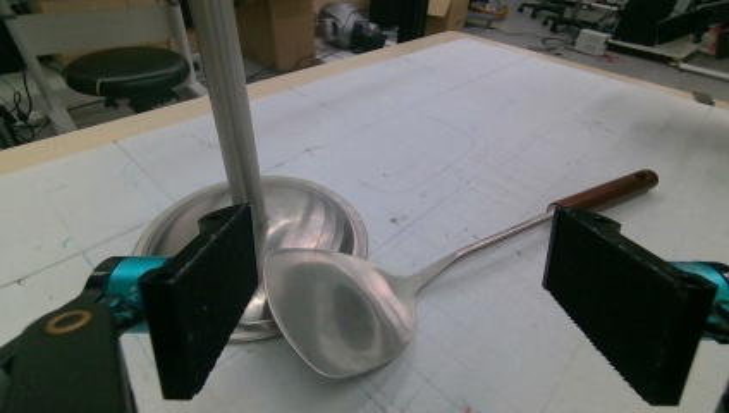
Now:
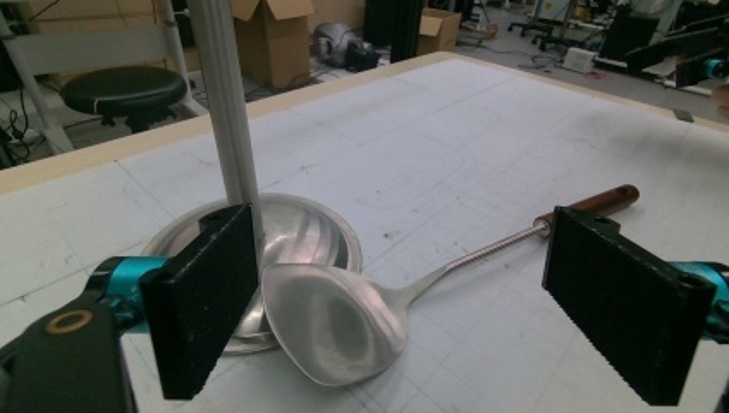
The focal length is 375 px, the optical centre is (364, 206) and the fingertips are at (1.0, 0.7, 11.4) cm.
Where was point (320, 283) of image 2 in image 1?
[325, 269]
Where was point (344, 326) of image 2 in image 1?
[350, 314]
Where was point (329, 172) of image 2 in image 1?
[334, 155]
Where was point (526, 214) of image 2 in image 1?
[539, 200]
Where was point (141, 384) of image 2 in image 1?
[140, 372]
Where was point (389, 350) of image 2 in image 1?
[396, 339]
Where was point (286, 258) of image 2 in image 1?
[289, 243]
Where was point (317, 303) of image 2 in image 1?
[321, 291]
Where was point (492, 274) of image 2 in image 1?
[503, 261]
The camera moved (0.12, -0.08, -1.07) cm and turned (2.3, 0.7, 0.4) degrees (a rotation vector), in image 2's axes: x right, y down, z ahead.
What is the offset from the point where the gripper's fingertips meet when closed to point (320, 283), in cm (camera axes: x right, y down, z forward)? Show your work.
Same point in image 1: (325, 269)
Lens distortion: small
Corrected for the turn = (325, 269) rotated by (-2.3, -0.7, -0.4) degrees = (321, 285)
Disparity in y = 285 − 283 = 2 px, too small to triangulate
Depth by eye ≈ 19.8 cm
Right of the camera = (x − centre x) × depth / focal length = (320 − 364) × 19.8 / 375 = -2.3 cm
Down from the camera = (y − centre y) × depth / focal length = (283 − 206) × 19.8 / 375 = 4.1 cm
From the fingertips = (right, down, depth) − fingertips = (-2.3, 4.1, 19.8) − (1.0, 0.7, 11.4) = (-3.3, 3.4, 8.4) cm
Between the fingers? no
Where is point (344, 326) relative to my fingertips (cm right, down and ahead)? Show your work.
Same point in image 1: (350, 314)
Lens distortion: small
Corrected for the turn = (350, 314) rotated by (-2.3, -0.7, -0.4) degrees = (346, 331)
Disparity in y = 331 − 326 = 5 px, too small to triangulate
Depth by eye ≈ 19.5 cm
Right of the camera = (x − centre x) × depth / focal length = (344 − 364) × 19.5 / 375 = -1.0 cm
Down from the camera = (y − centre y) × depth / focal length = (326 − 206) × 19.5 / 375 = 6.2 cm
From the fingertips = (right, down, depth) − fingertips = (-1.0, 6.2, 19.5) − (1.0, 0.7, 11.4) = (-2.0, 5.5, 8.1) cm
Between the fingers? no
